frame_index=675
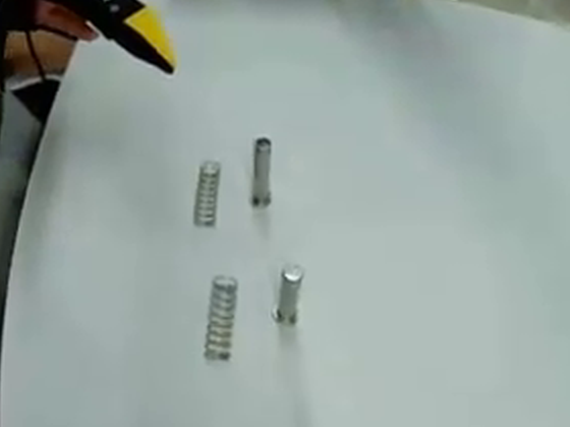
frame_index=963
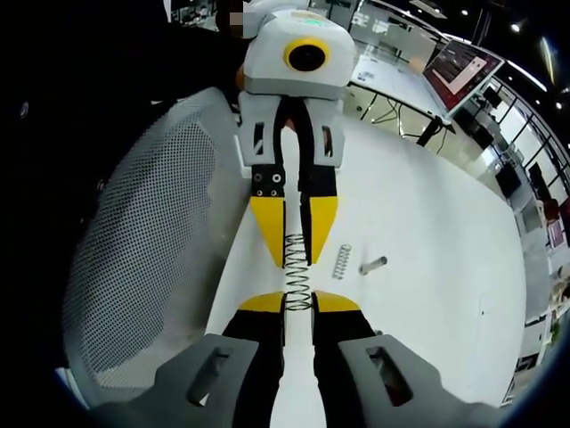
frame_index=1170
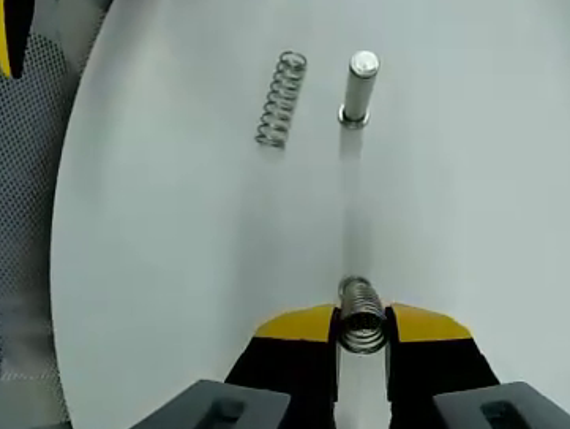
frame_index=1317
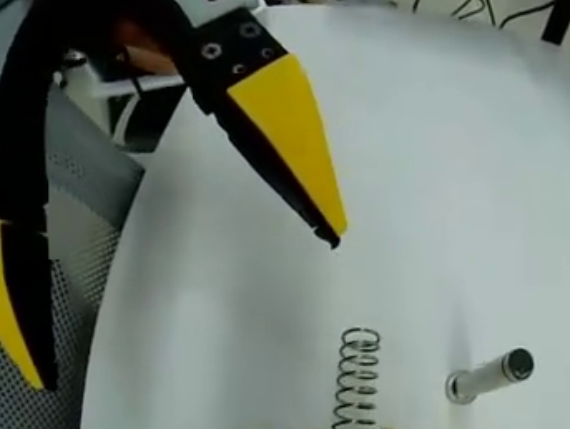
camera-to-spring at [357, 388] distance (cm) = 14
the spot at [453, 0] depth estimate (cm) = 210
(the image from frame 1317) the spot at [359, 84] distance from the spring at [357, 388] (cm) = 23
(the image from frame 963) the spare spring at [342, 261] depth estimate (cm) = 26
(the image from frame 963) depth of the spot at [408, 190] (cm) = 36
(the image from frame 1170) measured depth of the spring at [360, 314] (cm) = 11
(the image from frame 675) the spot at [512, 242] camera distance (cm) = 32
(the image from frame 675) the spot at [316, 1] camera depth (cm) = 55
